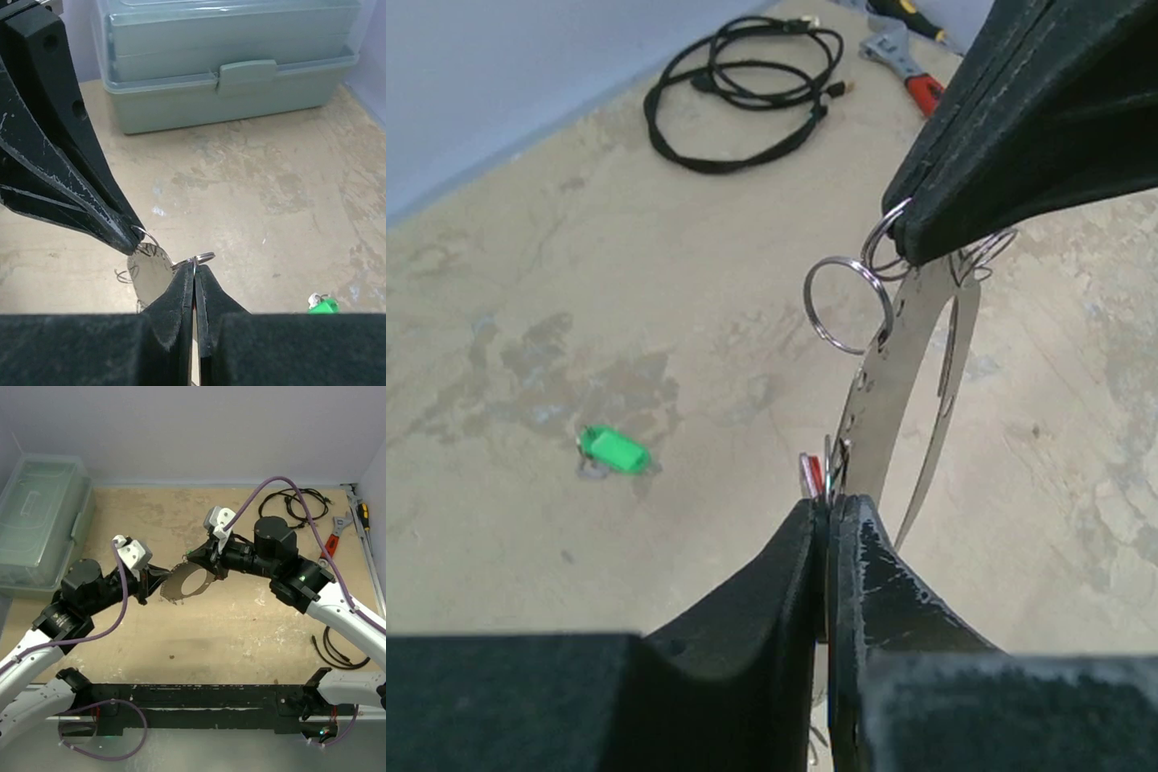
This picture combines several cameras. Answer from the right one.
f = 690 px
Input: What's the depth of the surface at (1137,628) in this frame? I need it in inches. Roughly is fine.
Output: 15 inches
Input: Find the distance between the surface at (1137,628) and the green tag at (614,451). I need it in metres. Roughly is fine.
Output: 0.34 metres
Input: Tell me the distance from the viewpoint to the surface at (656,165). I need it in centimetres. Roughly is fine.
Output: 64 centimetres
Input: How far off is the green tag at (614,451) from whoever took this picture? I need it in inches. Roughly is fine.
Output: 18 inches
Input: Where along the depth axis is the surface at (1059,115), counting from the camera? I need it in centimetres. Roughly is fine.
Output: 12 centimetres
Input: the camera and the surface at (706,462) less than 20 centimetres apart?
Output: No
